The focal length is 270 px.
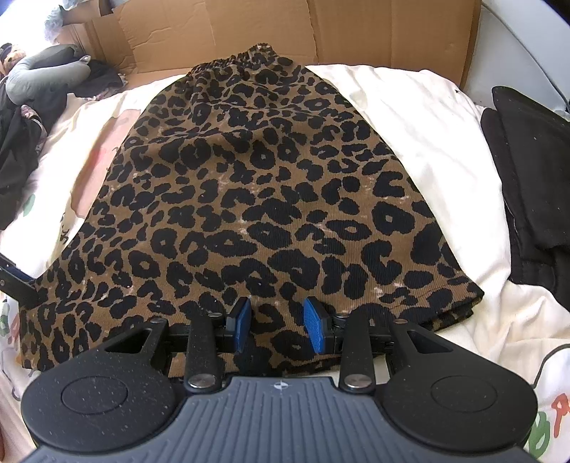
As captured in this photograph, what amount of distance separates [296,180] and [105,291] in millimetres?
172

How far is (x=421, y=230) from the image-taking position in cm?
15.9

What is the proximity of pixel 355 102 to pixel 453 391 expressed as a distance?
29.3 centimetres

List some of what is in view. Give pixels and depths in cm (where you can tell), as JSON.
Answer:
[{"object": "gathered waistband", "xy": [249, 56], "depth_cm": 29.6}, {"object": "black garment", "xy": [527, 178]}, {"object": "leopard-print skirt", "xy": [257, 199], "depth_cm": 19.2}]

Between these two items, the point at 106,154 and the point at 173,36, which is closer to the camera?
the point at 106,154

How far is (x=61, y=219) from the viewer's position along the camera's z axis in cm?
22.0

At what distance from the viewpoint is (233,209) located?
0.621 ft

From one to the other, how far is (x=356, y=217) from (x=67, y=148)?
0.479 metres

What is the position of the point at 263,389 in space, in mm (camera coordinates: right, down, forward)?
(-5, 35, 57)

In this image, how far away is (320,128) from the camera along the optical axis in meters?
0.224

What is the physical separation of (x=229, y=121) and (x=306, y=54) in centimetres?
23.7

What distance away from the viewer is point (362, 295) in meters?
0.149

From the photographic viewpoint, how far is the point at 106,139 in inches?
11.98

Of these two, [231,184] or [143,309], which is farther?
[231,184]

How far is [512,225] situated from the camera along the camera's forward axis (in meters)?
0.159

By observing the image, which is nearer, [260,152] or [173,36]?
[260,152]

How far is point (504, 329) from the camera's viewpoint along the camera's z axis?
12.8 centimetres

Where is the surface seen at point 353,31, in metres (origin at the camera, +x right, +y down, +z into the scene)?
(0.098, -0.304, 0.279)
